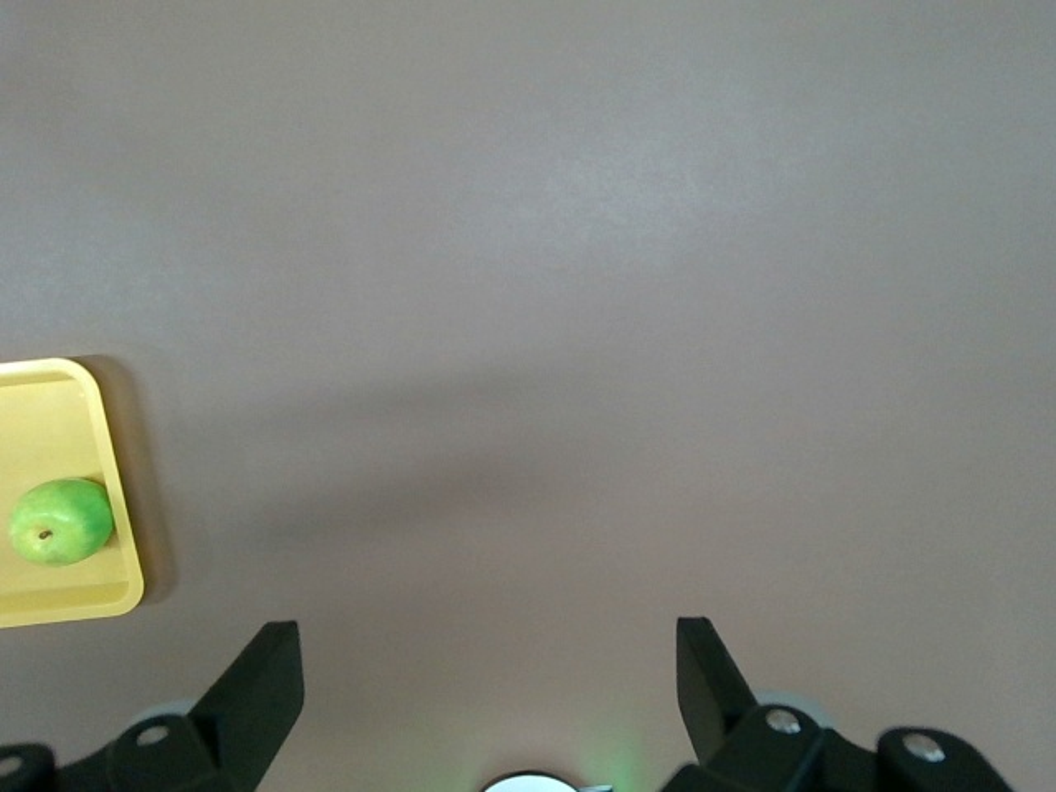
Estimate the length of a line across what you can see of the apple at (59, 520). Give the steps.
Actual size ≈ 7.8 cm
Edge pixels: (50, 482), (70, 563)
Size in the image = √((70 − 50)² + (563 − 482)²) = 83 px
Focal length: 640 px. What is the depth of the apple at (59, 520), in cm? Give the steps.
Distance = focal length × actual size / size in the image = 640 × 7.8 / 83 = 60.1 cm
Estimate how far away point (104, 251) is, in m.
0.601
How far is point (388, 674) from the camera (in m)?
0.688
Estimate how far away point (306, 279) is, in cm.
60.5
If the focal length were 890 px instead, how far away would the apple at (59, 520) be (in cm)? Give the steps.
Distance = focal length × actual size / size in the image = 890 × 7.8 / 83 = 83.6 cm
